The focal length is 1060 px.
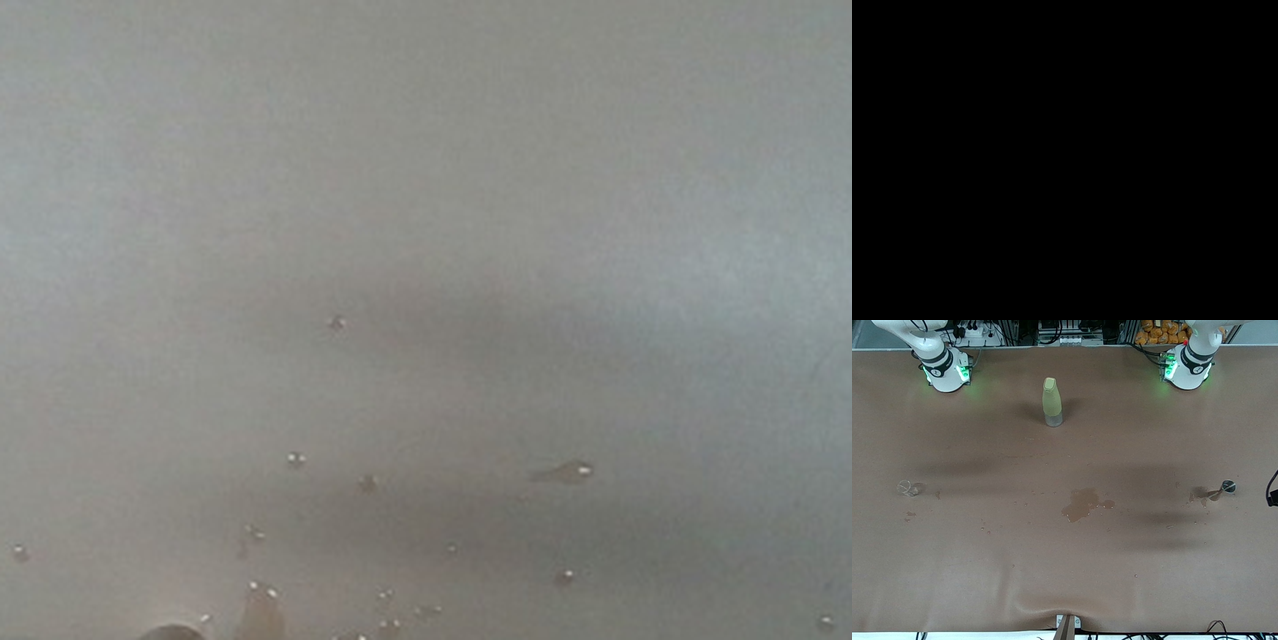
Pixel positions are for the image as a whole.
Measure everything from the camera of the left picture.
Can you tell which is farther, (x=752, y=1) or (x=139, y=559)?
(x=752, y=1)

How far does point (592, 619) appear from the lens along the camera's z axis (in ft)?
1.77

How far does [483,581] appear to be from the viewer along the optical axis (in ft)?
1.73

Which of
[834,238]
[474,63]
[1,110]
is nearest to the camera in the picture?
[1,110]

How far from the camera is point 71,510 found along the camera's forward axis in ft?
1.60

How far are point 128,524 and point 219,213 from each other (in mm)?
155

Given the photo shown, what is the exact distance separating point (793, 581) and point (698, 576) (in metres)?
0.05

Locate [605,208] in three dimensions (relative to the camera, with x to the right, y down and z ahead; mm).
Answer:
(83, -52, 527)

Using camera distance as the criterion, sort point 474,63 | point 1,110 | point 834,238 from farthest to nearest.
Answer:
point 834,238, point 474,63, point 1,110

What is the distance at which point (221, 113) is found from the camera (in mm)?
492

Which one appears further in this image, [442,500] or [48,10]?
[442,500]

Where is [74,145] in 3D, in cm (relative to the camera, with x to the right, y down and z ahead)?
(-16.3, -8.1, 48.0)

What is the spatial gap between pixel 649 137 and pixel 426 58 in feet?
0.37

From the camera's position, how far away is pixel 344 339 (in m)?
0.51

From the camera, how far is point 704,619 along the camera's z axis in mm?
550

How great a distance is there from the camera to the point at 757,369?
54.7 centimetres

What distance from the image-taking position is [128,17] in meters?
0.48

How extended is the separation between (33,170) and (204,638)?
0.789 ft

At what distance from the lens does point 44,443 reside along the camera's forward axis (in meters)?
0.48

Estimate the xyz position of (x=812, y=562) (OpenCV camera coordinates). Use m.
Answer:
(0.195, 0.125, 0.559)

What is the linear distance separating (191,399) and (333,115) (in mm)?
149

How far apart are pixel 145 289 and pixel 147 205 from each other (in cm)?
3.9
